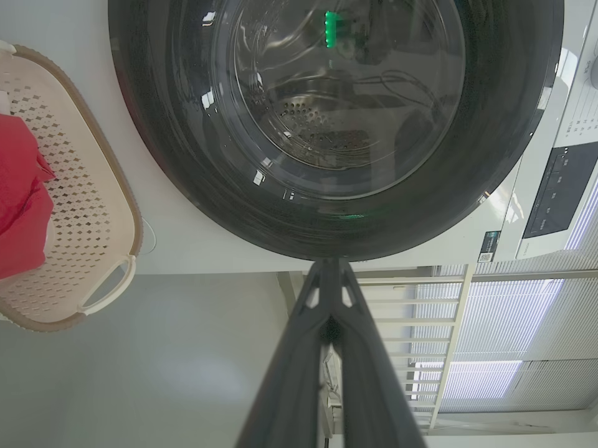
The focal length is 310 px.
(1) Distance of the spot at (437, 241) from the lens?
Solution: 0.489 metres
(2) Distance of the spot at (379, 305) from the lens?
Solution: 2.025 metres
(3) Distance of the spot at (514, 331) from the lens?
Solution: 1.930 metres
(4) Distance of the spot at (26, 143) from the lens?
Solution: 0.385 metres
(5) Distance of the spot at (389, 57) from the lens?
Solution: 0.389 metres
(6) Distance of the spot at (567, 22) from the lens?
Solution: 0.307 metres
